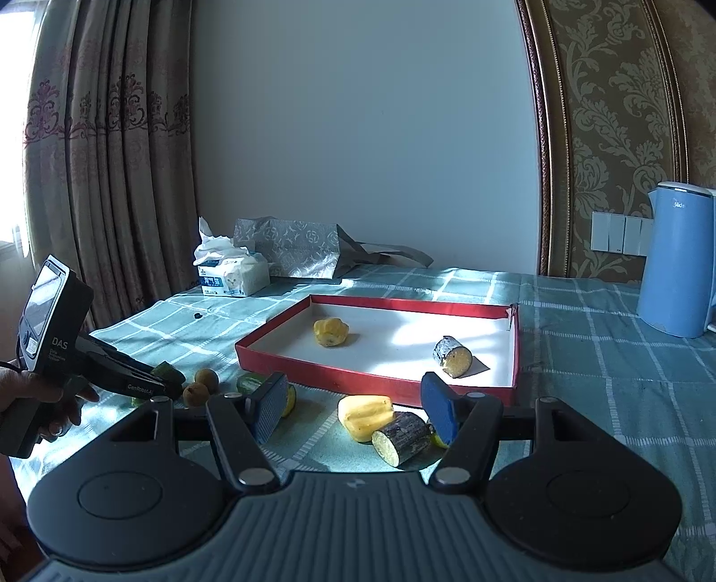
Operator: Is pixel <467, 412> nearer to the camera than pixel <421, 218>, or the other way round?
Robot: Pixel <467, 412>
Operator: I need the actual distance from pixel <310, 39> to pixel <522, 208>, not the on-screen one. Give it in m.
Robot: 0.816 meters
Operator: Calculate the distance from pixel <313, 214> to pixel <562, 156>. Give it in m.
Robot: 0.735 meters
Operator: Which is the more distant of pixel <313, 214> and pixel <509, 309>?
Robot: Pixel <313, 214>
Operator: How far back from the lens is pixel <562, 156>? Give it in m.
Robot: 0.584 meters
